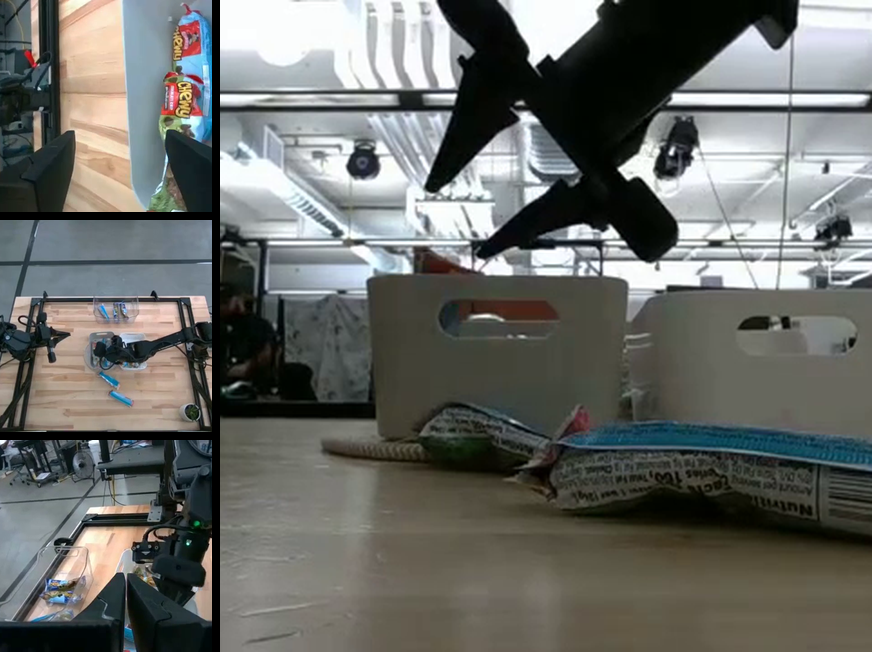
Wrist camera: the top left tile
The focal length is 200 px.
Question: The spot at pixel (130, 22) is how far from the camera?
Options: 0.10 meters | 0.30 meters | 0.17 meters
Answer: 0.17 meters

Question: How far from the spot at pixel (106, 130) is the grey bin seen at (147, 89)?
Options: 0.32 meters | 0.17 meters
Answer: 0.17 meters

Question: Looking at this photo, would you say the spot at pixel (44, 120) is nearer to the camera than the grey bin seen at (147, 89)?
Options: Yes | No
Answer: No

